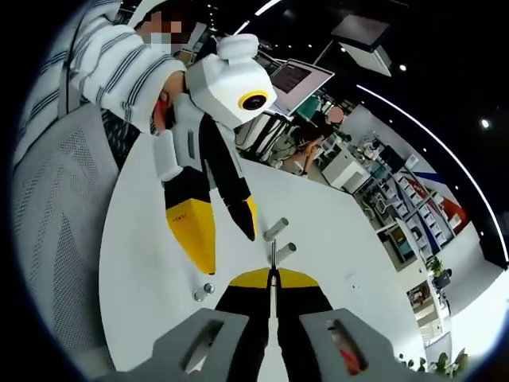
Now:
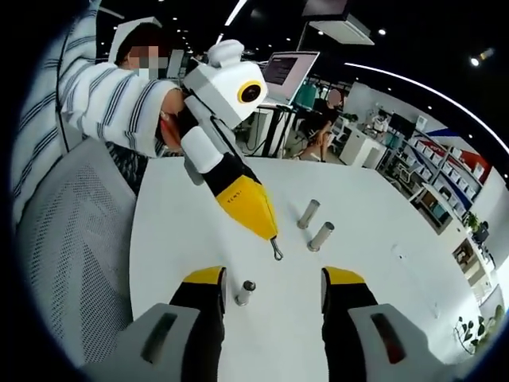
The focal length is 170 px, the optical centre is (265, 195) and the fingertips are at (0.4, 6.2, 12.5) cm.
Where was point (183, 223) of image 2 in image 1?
[158, 211]
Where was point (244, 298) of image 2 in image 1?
[201, 296]
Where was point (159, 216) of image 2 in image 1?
[137, 199]
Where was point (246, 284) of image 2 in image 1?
[206, 286]
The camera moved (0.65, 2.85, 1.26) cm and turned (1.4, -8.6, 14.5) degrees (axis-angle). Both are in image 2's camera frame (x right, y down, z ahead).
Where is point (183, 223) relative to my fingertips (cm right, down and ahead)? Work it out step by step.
In image 1: (158, 211)
Lens distortion: too large to triangulate
Depth by eye ≈ 27.0 cm
Right of the camera ≈ -14.4 cm
Down from the camera ≈ 4.8 cm
From the fingertips = (right, down, depth) − fingertips = (-14.4, 4.8, 27.0) − (0.4, 6.2, 12.5) = (-14.8, -1.4, 14.5) cm
Between the fingers? no
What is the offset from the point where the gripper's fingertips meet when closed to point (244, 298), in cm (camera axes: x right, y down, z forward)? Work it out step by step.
In image 1: (201, 296)
Lens distortion: too large to triangulate
Depth by eye ≈ 17.7 cm
Right of the camera ≈ -2.5 cm
Down from the camera ≈ 12.5 cm
From the fingertips = (right, down, depth) − fingertips = (-2.5, 12.5, 17.7) − (0.4, 6.2, 12.5) = (-2.9, 6.3, 5.2) cm
Between the fingers? no
